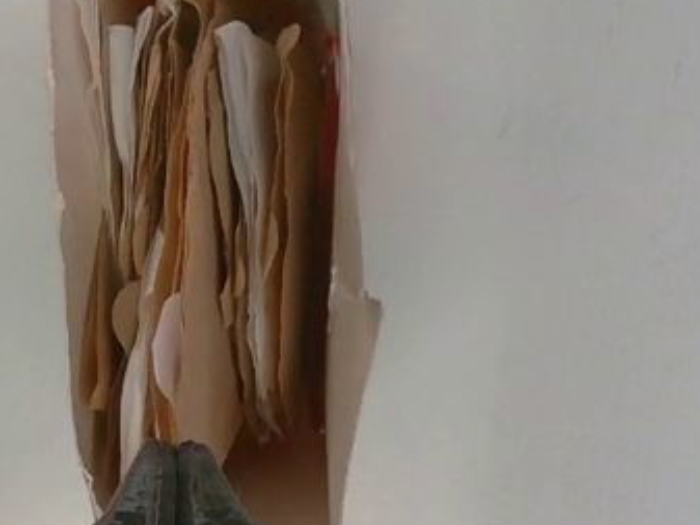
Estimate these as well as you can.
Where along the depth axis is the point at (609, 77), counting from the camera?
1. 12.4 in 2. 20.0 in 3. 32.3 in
1.

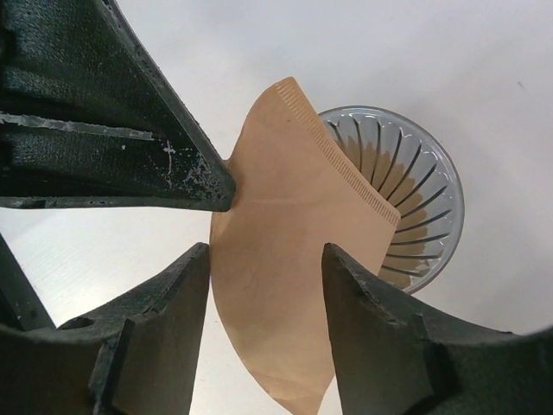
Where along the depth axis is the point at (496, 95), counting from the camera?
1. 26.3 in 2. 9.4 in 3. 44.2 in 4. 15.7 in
4.

